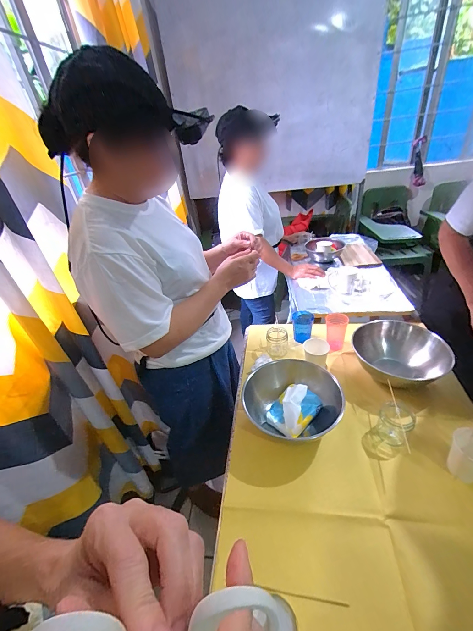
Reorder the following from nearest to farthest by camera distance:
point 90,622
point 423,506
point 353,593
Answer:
point 90,622, point 353,593, point 423,506

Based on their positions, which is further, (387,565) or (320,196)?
(320,196)

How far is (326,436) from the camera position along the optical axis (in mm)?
658

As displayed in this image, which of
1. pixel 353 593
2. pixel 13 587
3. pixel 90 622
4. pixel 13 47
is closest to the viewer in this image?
pixel 90 622

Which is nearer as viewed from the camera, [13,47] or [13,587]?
[13,587]

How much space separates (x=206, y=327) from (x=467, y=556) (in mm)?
666

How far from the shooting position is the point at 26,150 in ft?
2.060

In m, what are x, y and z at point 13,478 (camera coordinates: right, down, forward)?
(-0.461, 0.339, 0.586)

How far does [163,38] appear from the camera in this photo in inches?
62.54

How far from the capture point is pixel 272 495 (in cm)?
57.9

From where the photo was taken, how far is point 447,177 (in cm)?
195.6

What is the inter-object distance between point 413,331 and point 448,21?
226.9 cm

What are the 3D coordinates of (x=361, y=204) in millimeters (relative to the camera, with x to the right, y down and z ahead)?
(903, -804, 2043)

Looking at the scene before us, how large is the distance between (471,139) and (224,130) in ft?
6.608

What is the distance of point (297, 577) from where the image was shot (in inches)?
18.56

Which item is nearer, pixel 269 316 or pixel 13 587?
pixel 13 587

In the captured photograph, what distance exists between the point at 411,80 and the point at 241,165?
67.31 inches

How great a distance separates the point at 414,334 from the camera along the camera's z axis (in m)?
0.783

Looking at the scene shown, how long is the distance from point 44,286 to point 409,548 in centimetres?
92.3

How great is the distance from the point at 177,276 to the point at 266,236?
77.0cm

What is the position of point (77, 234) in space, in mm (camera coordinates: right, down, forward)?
(-318, -161, 564)

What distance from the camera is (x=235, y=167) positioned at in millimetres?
1323

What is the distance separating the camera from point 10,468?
0.582 metres
